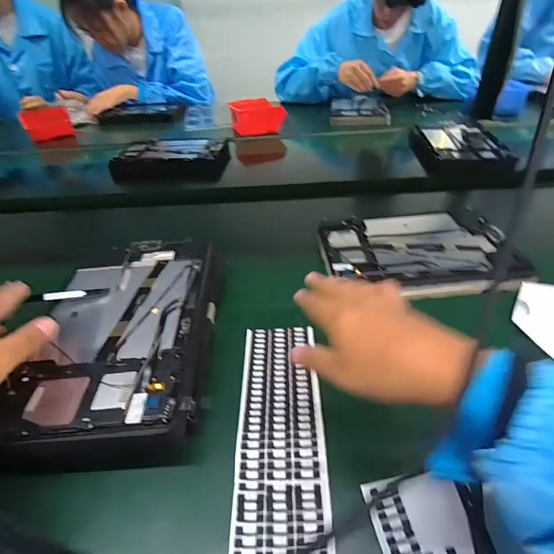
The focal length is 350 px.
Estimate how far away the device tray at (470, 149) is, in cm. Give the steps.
Endpoints: (410, 148), (509, 149)
Physical size ≈ 21.5 cm
Size in pixels = sqrt((509 - 410)^2 + (149 - 148)^2) = 99 px
Distance = focal length * physical size / size in pixels = 350 * 21.5 / 99 = 76.0 cm
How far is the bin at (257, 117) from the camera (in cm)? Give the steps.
Endpoints: (230, 118), (286, 114)
Physical size ≈ 14.9 cm
Size in pixels = sqrt((286 - 230)^2 + (118 - 114)^2) = 56 px
Distance = focal length * physical size / size in pixels = 350 * 14.9 / 56 = 93.1 cm
